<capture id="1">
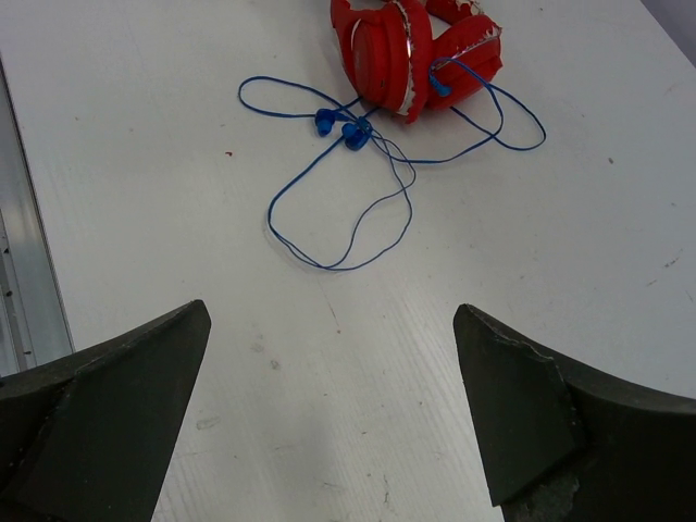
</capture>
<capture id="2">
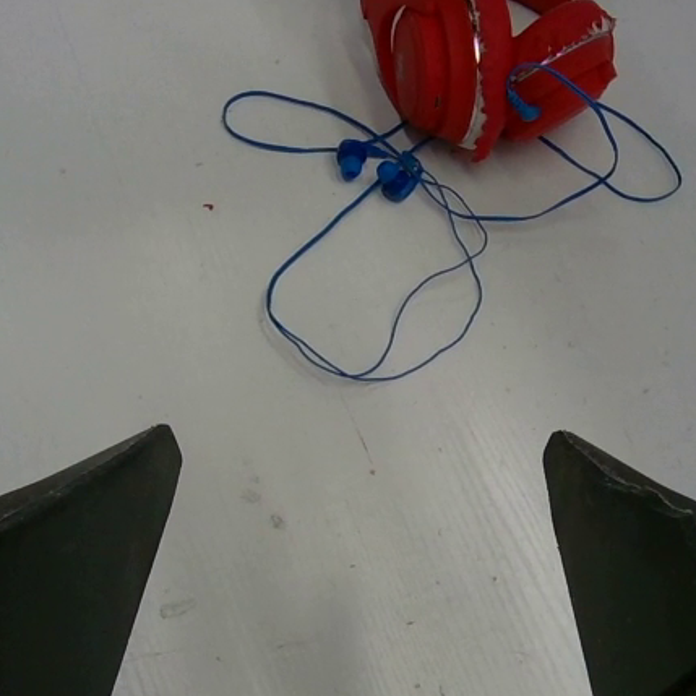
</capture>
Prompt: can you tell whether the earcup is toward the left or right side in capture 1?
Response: Right

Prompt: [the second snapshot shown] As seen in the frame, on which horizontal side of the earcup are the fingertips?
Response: Left

